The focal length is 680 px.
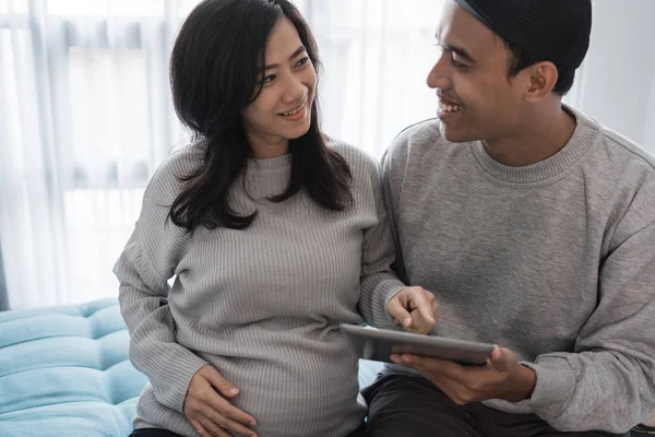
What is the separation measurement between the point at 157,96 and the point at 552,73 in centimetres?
169

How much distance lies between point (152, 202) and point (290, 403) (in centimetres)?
47

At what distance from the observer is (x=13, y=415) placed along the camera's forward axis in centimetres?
153

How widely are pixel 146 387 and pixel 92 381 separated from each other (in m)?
0.41

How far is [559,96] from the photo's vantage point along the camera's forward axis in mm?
1274

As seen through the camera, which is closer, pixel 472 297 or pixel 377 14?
pixel 472 297

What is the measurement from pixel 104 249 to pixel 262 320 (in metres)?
1.59

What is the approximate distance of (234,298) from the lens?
4.01 ft

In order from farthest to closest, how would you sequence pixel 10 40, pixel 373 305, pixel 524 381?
pixel 10 40 > pixel 373 305 > pixel 524 381

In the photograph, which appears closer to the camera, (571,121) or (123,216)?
(571,121)

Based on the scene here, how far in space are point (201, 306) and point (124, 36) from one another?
58.9 inches

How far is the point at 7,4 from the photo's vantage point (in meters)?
2.32

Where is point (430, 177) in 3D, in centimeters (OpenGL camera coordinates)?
(21, 8, -140)

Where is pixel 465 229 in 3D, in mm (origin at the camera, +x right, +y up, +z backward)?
(274, -23, -1355)

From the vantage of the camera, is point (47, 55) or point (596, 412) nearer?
point (596, 412)

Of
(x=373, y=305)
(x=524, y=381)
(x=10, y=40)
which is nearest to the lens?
(x=524, y=381)

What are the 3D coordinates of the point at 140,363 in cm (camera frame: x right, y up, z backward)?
(-36, -28, -130)

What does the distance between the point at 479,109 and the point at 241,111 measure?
44 cm

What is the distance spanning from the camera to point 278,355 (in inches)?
48.4

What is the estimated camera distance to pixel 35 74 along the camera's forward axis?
95.4 inches

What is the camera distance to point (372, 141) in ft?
9.05

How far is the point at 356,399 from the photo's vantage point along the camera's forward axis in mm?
1315

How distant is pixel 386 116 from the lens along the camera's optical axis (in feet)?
8.97
